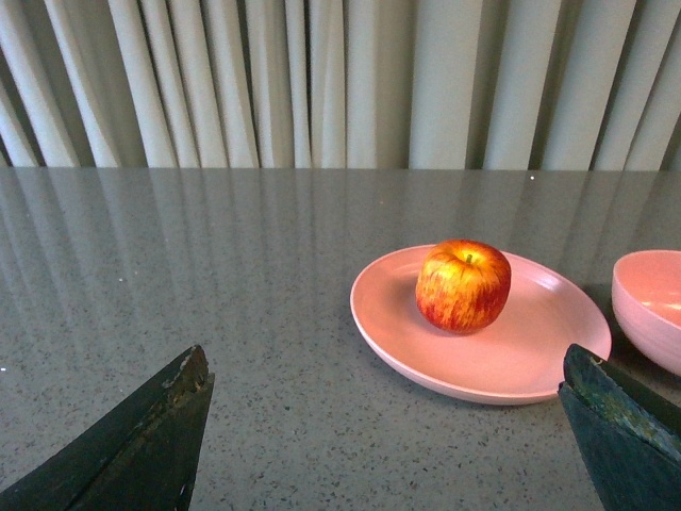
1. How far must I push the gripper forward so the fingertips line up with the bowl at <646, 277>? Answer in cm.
22.5 centimetres
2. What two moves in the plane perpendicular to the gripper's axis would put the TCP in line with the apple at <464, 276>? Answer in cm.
right: 8.0 centimetres, down: 9.0 centimetres
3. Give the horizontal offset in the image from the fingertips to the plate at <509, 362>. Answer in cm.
right: 11.6 centimetres
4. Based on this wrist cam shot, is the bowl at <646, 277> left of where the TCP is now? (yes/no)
no
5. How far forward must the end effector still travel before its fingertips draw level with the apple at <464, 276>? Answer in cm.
17.9 centimetres
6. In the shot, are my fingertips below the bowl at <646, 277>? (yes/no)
yes
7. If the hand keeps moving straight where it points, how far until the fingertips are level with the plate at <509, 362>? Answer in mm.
155 millimetres
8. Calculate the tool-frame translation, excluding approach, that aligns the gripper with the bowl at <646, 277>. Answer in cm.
right: 25.2 centimetres, down: 12.1 centimetres
